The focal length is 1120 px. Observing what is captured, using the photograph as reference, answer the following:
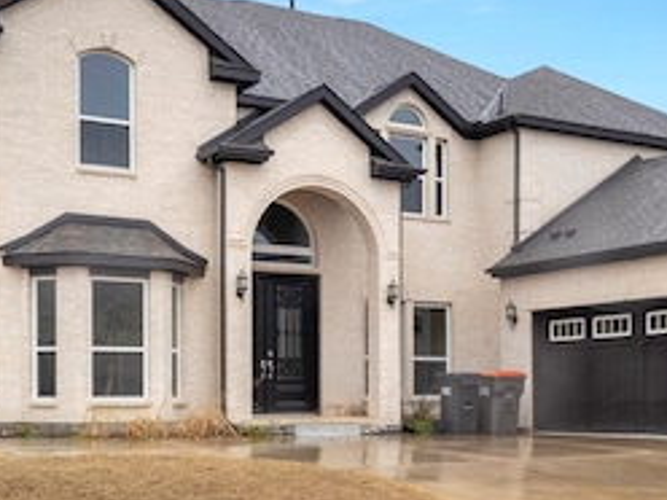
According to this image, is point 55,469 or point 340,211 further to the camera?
point 340,211

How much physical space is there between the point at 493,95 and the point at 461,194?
120 inches

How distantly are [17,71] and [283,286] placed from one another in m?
6.18

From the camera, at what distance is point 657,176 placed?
2273 centimetres

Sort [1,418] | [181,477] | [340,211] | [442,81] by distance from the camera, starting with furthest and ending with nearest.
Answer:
1. [442,81]
2. [340,211]
3. [1,418]
4. [181,477]

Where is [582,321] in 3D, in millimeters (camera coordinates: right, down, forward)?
(4894, 1400, 21610)

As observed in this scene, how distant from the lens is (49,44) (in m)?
18.0

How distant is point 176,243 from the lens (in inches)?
722

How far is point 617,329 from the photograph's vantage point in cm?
2080

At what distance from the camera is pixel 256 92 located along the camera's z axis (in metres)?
21.3

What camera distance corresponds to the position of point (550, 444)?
17690 millimetres

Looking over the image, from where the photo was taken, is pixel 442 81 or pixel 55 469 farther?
pixel 442 81

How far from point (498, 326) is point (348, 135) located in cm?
583

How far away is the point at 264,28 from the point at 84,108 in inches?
282

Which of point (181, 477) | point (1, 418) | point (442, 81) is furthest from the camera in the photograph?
point (442, 81)

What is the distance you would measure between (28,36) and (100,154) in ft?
6.82

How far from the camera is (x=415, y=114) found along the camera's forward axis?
22838 millimetres

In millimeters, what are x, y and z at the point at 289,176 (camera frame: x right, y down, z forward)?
(-734, -1238, 19131)

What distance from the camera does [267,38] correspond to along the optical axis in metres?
23.9

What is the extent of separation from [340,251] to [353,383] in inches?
96.9

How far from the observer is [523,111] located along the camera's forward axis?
23.0 metres

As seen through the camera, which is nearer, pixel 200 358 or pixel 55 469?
pixel 55 469

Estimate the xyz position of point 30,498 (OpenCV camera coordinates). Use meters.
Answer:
(-2.32, 1.92, 8.66)
